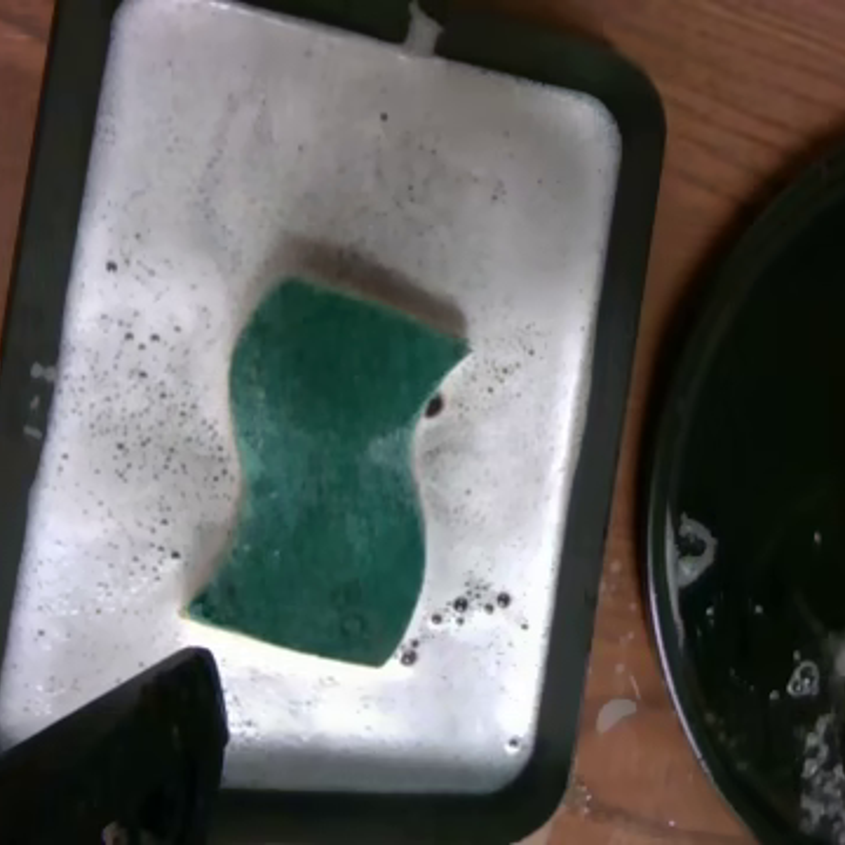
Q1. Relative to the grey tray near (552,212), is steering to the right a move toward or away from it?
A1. toward

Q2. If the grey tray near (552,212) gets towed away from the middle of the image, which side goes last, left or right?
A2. left

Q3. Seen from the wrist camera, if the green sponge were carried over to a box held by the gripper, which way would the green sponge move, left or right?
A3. right

